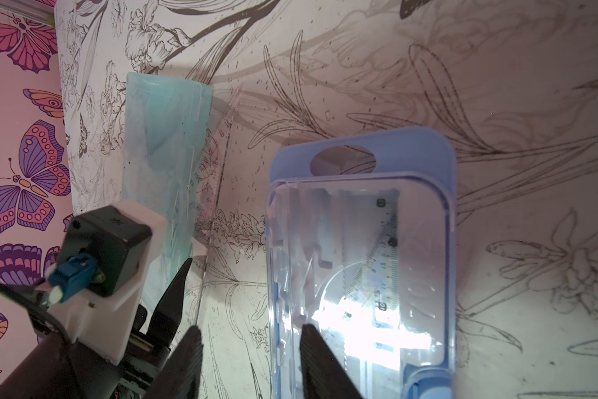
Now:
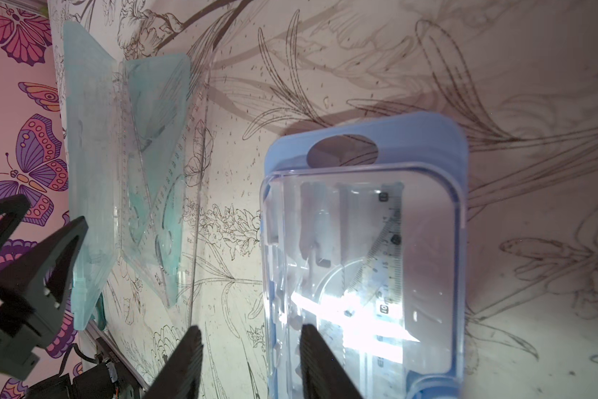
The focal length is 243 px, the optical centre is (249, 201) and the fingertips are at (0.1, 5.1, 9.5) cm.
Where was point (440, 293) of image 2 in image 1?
[433, 289]
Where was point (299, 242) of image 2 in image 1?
[303, 245]
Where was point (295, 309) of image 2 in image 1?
[298, 309]
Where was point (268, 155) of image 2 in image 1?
[273, 163]
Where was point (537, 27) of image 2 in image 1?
[514, 54]
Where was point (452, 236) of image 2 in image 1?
[443, 239]
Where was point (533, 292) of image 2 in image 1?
[517, 289]
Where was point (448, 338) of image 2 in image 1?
[440, 333]
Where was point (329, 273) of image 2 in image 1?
[331, 274]
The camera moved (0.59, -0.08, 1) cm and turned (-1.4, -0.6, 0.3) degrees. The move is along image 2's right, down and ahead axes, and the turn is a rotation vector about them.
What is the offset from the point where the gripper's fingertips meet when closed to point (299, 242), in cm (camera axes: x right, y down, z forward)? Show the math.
In image 1: (303, 245)
Lens distortion: small
Without the rotation = (303, 245) rotated by (1.4, 0.6, -0.3) degrees = (306, 239)
Shift in x = 306 - 299 = 7 px, too small to triangulate
Depth by eye ~ 14.6 cm
Right of the camera ~ 3.0 cm
Down from the camera ~ 2.3 cm
From the fingertips = (right, down, depth) - fingertips = (3.0, 2.3, 14.6) - (0.1, 5.1, 9.5) = (2.9, -2.8, 5.1) cm
Between the fingers? no
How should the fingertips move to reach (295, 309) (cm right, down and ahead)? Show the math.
In image 1: (298, 309)
Lens distortion: small
Without the rotation = (298, 309) rotated by (1.4, 0.6, -0.3) degrees = (301, 302)
Shift in y = 302 - 309 = -7 px, too small to triangulate
Depth by eye ~ 15.5 cm
Right of the camera ~ 2.9 cm
Down from the camera ~ 6.4 cm
From the fingertips = (right, down, depth) - fingertips = (2.9, 6.4, 15.5) - (0.1, 5.1, 9.5) = (2.8, 1.3, 6.0) cm
Between the fingers? no
